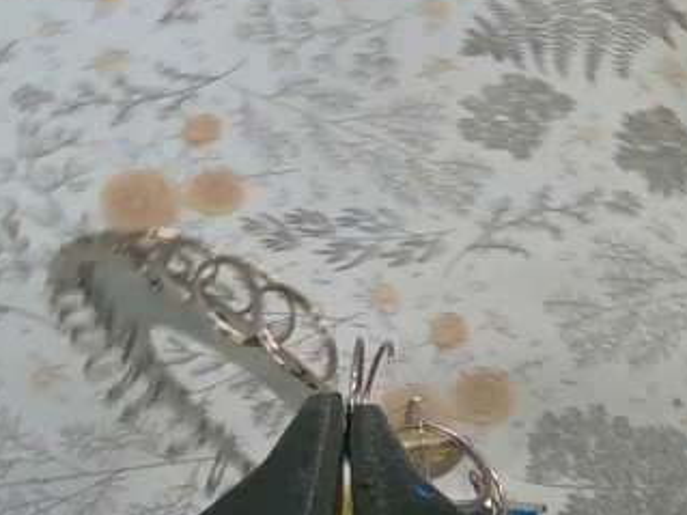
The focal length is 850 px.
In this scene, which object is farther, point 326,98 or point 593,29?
point 593,29

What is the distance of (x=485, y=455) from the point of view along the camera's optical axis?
1.356ft

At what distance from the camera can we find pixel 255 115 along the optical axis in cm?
47.8

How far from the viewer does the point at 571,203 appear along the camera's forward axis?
1.575 feet

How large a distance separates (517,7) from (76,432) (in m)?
0.361

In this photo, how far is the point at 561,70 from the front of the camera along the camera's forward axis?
0.518m

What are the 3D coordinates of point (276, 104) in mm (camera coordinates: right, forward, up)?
(-37, 483, 85)

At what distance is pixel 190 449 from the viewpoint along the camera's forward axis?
39.7cm

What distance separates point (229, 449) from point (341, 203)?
0.478 feet

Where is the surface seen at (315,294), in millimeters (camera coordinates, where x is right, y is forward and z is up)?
(-14, 438, -19)

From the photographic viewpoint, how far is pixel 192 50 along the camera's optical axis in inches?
19.31

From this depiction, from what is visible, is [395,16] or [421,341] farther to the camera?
[395,16]

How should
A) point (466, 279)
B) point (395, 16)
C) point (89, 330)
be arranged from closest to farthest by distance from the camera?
1. point (89, 330)
2. point (466, 279)
3. point (395, 16)

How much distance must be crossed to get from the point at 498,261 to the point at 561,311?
0.140 feet

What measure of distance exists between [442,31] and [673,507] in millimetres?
301

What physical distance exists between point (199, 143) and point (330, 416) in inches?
14.00

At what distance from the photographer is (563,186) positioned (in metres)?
0.484

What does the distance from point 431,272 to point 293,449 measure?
1.124 ft

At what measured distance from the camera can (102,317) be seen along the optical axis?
419 mm

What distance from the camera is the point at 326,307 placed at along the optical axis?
0.436 meters

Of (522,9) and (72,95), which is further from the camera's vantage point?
(522,9)

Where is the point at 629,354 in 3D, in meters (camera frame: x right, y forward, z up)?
(0.153, 0.446, -0.052)

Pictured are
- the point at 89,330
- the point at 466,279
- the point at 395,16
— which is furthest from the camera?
the point at 395,16
